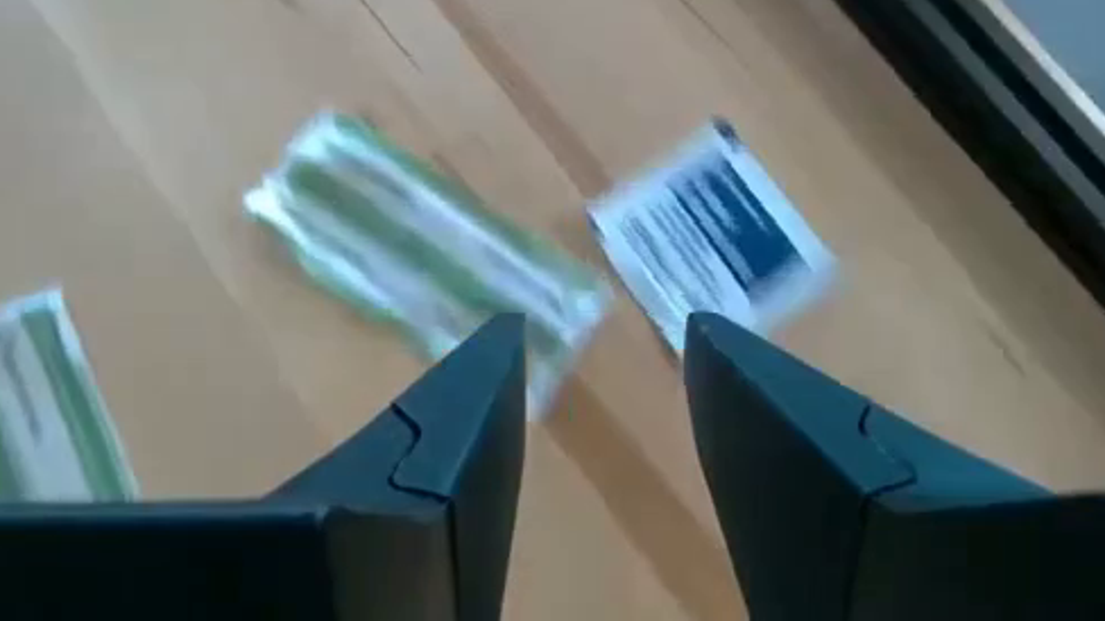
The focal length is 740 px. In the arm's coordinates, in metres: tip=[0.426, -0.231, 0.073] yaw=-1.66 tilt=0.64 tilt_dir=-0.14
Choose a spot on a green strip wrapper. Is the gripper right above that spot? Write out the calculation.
Green strip wrapper: at (420, 248)
Where the gripper would land: (574, 374)
Error right in the image ≈ -0.040 m
Error up in the image ≈ 0.032 m
Image right, in the arm's axes = (cos(yaw), sin(yaw)) = (cos(-1.66), sin(-1.66)) = (-0.089, -0.996)
Image up, in the arm's axes = (-sin(yaw), cos(yaw)) = (0.996, -0.089)
Move = error right * image right + error up * image up = -0.040 * (-0.089, -0.996) + 0.032 * (0.996, -0.089) = (0.035, 0.037) m
New position = tip + move = (0.426, -0.231) + (0.035, 0.037) = (0.461, -0.194) m
Distance to move = sqrt(0.035^2 + 0.037^2) = 0.051 m
Lined up (within 0.02 m)? 0.051 >= 0.02, so no
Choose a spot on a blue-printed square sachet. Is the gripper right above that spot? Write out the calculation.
Blue-printed square sachet: at (709, 236)
Where the gripper would land: (574, 374)
Error right in the image ≈ 0.036 m
Error up in the image ≈ 0.036 m
Image right, in the arm's axes = (cos(yaw), sin(yaw)) = (cos(-1.66), sin(-1.66)) = (-0.089, -0.996)
Image up, in the arm's axes = (-sin(yaw), cos(yaw)) = (0.996, -0.089)
Move = error right * image right + error up * image up = 0.036 * (-0.089, -0.996) + 0.036 * (0.996, -0.089) = (0.033, -0.039) m
New position = tip + move = (0.426, -0.231) + (0.033, -0.039) = (0.459, -0.270) m
Distance to move = sqrt(0.033^2 + (-0.039)^2) = 0.051 m
Lined up (within 0.02 m)? 0.051 >= 0.02, so no
